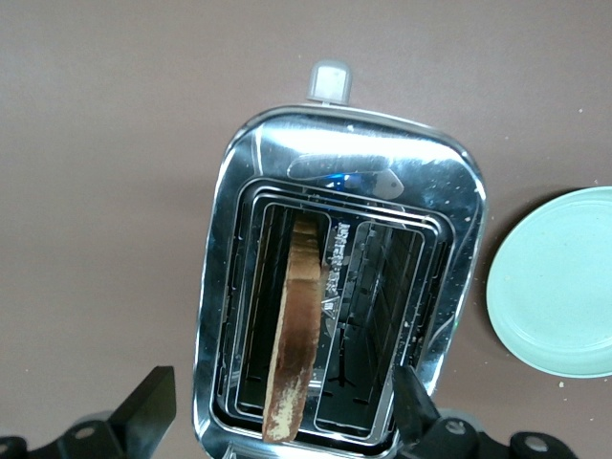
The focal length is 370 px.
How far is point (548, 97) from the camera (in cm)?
34.3
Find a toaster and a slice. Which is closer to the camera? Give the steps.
Toaster: pixel (389, 190), depth ≈ 19.4 cm
Slice: pixel (296, 338), depth ≈ 17.3 cm
Compare the depths: 17.3 < 19.4
Closer: slice
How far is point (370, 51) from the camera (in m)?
0.347
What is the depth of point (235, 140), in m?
0.197
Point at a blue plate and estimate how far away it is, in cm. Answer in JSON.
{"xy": [549, 286], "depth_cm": 38.0}
